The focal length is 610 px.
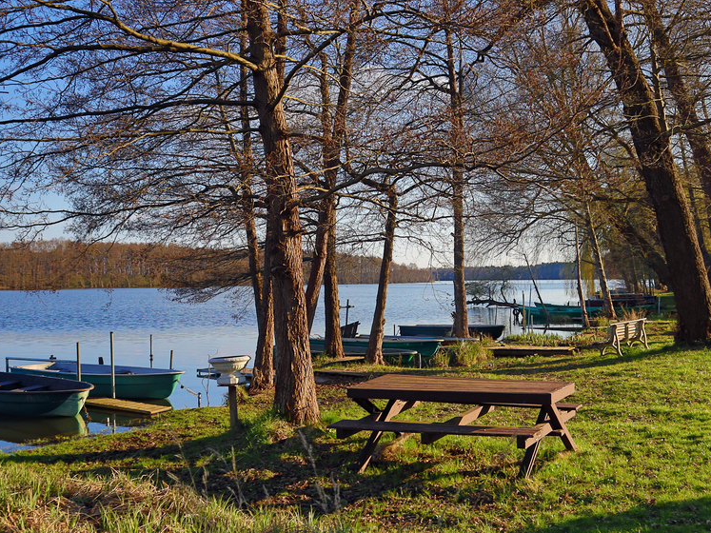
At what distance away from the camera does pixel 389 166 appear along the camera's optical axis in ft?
24.1

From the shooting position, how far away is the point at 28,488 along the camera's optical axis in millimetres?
4919

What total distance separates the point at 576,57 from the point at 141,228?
7.98m

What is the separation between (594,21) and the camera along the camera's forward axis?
1238 cm

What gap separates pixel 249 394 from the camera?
13.1 m

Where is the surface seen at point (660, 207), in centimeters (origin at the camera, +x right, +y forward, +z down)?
(656, 1288, -126)

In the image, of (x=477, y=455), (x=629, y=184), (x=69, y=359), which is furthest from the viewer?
(x=69, y=359)

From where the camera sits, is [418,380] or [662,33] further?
[662,33]

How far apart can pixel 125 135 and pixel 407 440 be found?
16.1ft

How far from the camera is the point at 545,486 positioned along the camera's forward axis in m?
5.52

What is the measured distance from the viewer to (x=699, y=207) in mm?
25404

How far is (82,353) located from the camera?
95.1 ft

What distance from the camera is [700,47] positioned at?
12.6 metres

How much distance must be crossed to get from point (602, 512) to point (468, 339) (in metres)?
11.7

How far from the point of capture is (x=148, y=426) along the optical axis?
11420 mm

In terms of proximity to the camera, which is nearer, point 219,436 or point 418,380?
point 418,380

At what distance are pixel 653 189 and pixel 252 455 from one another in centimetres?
1029

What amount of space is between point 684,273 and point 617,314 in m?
15.6

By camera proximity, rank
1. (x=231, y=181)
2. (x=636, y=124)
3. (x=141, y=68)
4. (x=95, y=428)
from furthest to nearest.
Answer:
1. (x=95, y=428)
2. (x=636, y=124)
3. (x=231, y=181)
4. (x=141, y=68)

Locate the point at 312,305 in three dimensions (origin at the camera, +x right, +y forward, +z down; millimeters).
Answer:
(-1134, 16177, 1053)

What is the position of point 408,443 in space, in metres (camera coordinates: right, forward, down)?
(0.61, 6.95, 2.03)

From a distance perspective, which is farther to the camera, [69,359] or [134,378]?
[69,359]

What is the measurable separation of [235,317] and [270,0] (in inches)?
453
